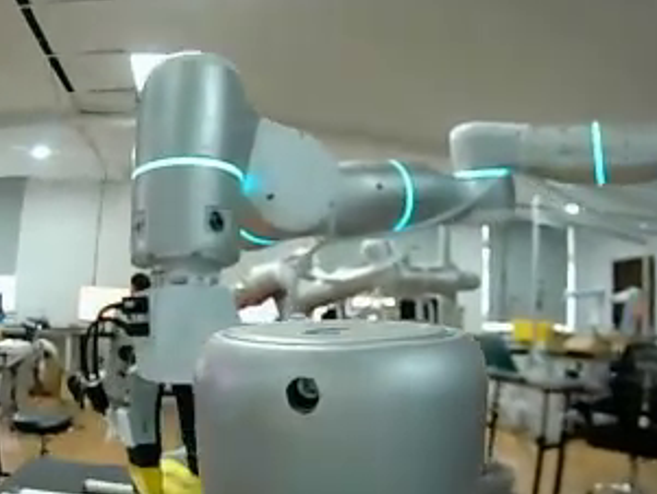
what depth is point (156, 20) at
Roughly 240 cm.
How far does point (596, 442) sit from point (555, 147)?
Roughly 203 cm.
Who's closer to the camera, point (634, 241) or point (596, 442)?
Point (596, 442).
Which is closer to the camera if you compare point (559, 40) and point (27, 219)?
Point (559, 40).
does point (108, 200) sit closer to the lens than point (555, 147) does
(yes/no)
No.
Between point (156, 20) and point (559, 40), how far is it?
Roughly 239 cm.
